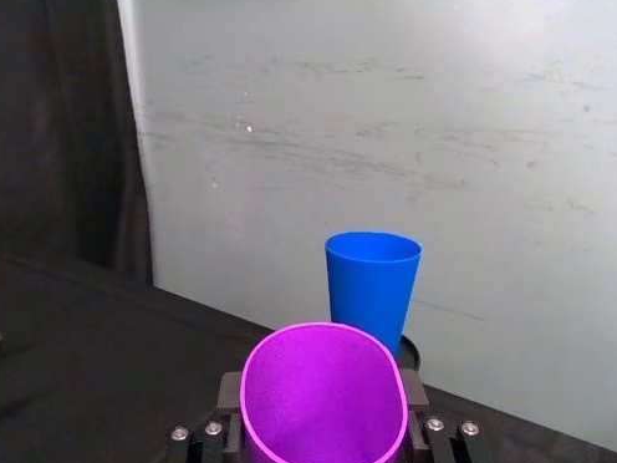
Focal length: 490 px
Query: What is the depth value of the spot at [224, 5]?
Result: ~80.9 cm
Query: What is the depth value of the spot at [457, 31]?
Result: ~62.6 cm
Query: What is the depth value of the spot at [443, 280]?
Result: ~72.6 cm
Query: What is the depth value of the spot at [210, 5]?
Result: ~82.3 cm
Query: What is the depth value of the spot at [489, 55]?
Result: ~61.3 cm
